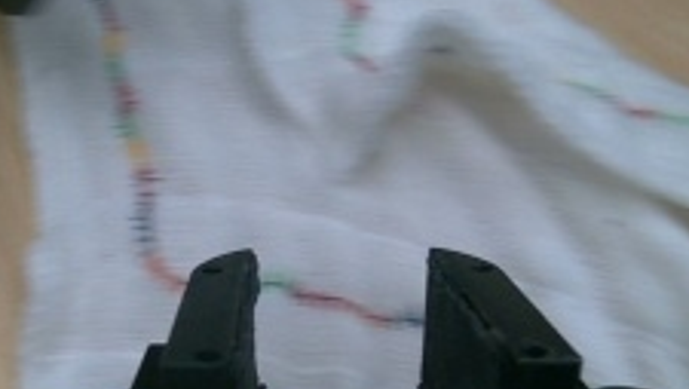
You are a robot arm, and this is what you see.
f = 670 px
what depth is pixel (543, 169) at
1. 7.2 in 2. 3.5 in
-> 1
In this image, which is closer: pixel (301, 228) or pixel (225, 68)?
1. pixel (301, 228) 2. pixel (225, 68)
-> 1
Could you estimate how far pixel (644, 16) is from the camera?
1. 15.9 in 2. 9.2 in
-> 2
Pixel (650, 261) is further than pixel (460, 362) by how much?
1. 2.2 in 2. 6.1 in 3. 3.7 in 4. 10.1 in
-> 3
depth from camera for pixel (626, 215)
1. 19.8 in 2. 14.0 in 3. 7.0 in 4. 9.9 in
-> 3
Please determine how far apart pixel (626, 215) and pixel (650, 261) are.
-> 0.5 in
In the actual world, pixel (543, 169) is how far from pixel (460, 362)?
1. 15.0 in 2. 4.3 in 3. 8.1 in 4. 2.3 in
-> 2
